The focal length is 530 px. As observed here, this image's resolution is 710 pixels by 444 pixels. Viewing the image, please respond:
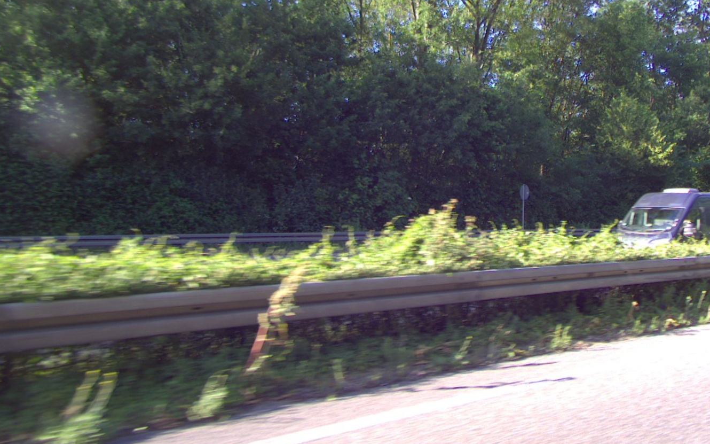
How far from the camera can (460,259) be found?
5.65 metres

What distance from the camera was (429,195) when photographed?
26062 mm

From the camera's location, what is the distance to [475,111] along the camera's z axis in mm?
25401

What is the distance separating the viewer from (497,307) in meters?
6.22

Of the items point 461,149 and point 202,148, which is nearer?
point 202,148

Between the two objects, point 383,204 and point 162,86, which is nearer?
point 162,86

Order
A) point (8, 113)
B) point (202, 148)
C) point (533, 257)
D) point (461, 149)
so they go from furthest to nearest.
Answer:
1. point (461, 149)
2. point (202, 148)
3. point (8, 113)
4. point (533, 257)

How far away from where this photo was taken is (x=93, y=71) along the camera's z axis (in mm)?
20082

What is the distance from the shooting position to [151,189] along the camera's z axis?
65.7ft

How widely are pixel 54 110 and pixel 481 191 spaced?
1896cm

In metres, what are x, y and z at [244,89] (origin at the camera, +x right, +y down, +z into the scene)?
(-4.16, -4.83, 20.28)

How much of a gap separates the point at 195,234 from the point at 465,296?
1486cm

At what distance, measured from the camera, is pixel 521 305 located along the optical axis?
6194 millimetres

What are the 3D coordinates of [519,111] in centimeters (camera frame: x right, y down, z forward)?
(932, -599, 2885)

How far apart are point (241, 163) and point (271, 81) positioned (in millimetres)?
3569

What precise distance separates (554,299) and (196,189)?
54.6ft

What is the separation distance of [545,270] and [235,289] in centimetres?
352

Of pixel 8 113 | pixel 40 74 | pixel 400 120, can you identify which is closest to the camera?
pixel 40 74

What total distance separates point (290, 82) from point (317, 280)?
20436mm

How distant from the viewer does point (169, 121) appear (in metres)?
20.0

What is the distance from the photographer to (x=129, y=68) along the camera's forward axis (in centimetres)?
1904

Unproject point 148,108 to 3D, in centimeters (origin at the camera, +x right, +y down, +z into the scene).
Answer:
(-716, -384, 1909)

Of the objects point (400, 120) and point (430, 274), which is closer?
point (430, 274)
